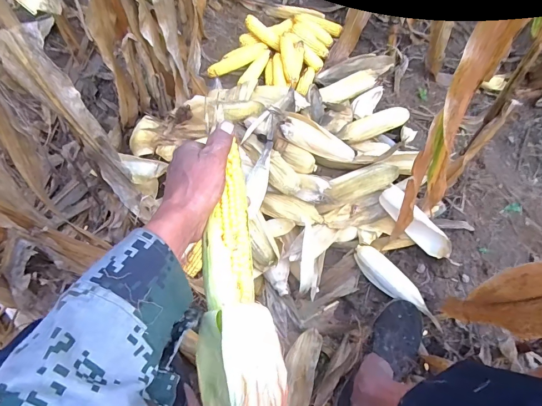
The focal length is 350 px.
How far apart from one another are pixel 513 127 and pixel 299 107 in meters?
0.759

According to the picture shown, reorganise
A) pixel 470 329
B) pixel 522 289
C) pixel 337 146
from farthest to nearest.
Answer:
pixel 337 146
pixel 470 329
pixel 522 289

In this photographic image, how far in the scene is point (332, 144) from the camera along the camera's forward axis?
92.8 cm

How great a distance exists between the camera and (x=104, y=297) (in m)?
0.274

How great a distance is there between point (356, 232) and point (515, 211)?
1.604 feet

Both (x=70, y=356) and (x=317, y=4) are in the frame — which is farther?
(x=317, y=4)

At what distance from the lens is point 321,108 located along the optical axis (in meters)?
1.093

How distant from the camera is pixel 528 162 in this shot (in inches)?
45.11

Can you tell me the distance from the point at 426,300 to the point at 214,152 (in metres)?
0.677

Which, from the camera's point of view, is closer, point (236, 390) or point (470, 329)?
point (236, 390)

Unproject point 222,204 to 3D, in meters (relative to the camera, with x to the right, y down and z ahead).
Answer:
(-0.053, 0.002, 0.388)

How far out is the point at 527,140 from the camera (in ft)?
3.923

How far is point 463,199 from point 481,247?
0.467ft

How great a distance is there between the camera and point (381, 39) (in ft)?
4.381

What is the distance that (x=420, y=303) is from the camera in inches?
30.97

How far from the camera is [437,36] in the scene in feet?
3.771

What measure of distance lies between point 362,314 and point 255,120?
553mm

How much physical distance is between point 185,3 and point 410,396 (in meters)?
1.140

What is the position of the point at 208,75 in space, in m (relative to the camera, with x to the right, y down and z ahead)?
(-0.208, -0.426, 1.176)

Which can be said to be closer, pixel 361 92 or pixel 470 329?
pixel 470 329

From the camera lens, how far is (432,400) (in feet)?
1.681

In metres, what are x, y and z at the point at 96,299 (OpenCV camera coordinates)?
(-0.134, 0.074, 0.272)

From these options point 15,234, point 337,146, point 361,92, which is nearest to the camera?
point 15,234
